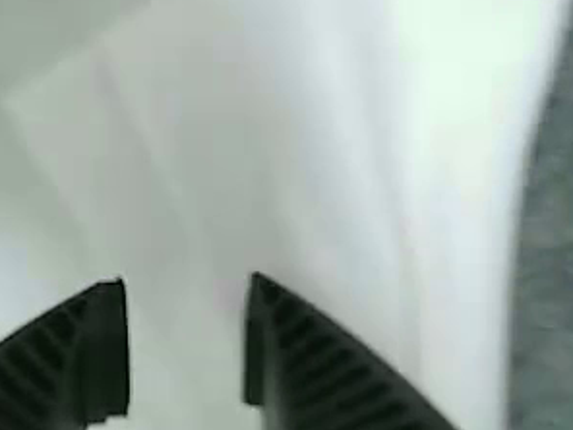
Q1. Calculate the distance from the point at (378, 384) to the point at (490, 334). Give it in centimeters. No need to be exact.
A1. ~6 centimetres

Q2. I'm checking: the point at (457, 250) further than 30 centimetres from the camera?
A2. No

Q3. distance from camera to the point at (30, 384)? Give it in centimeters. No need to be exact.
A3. ~11 centimetres

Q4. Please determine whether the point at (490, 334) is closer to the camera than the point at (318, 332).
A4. No

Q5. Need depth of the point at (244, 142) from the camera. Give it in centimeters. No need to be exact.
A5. ~14 centimetres

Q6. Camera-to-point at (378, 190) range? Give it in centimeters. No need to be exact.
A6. ~14 centimetres

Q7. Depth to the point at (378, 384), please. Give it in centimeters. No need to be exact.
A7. ~11 centimetres

